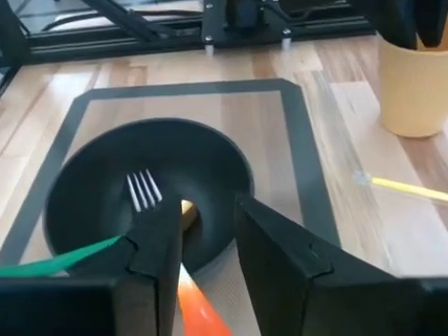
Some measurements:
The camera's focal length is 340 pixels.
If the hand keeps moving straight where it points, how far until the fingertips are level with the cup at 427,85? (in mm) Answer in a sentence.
Along where the gripper points, the separation between its tips and the cup at 427,85 is 185 millimetres.
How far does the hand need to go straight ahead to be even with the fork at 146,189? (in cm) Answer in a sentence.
To be level with the fork at 146,189, the gripper must still advance 17 centimetres.
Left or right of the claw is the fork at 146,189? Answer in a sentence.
The lateral correction needed for the fork at 146,189 is to the left.
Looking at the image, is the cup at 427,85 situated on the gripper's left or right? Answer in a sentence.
The side of the gripper that the cup at 427,85 is on is the right.
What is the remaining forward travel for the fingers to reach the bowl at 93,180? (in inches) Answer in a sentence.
To be level with the bowl at 93,180, the gripper must still advance 7 inches.
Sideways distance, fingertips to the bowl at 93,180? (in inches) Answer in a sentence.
In the left-right direction, the bowl at 93,180 is displaced from the claw by 3 inches left.
